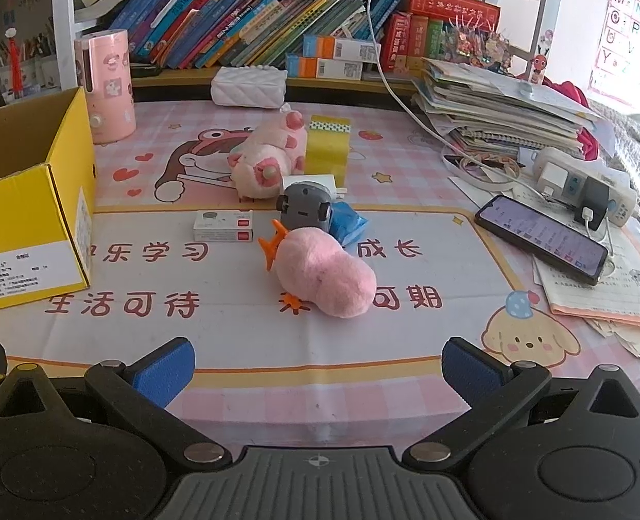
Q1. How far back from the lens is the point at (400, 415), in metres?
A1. 0.230 m

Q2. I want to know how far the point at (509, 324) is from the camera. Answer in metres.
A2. 0.297 m

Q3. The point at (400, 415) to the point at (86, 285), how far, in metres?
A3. 0.259 m

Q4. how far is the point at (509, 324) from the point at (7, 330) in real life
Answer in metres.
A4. 0.418 m

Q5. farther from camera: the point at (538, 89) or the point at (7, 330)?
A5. The point at (538, 89)

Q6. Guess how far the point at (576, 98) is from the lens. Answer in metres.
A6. 0.625 m

